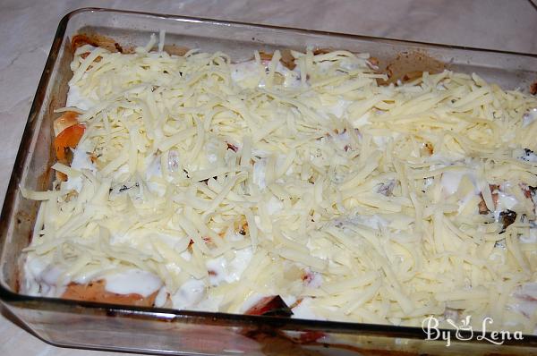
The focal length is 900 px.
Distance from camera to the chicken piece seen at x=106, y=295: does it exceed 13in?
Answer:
Yes.
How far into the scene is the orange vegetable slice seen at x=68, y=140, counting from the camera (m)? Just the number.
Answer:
0.539
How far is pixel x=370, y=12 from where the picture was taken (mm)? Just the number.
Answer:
723
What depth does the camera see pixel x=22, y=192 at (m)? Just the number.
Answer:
0.490
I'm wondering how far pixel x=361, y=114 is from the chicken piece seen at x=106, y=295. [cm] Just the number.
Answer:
20.0
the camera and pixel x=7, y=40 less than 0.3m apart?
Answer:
No.
